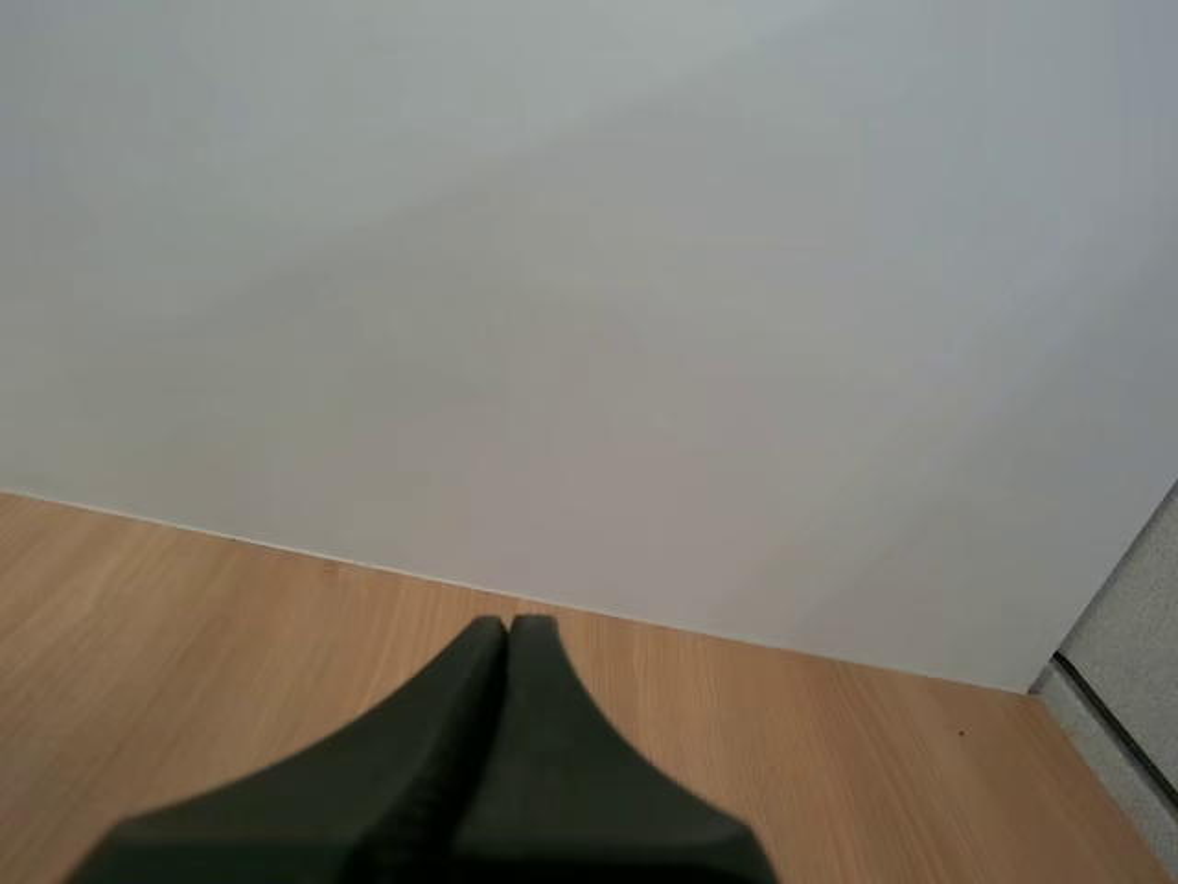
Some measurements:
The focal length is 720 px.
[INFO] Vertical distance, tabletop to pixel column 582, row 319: 21.1cm.
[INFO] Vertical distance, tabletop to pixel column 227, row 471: 5.4cm.
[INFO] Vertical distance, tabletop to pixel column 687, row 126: 32.5cm.
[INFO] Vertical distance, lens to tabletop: 33.3cm.
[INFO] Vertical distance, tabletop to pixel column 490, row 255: 23.5cm.
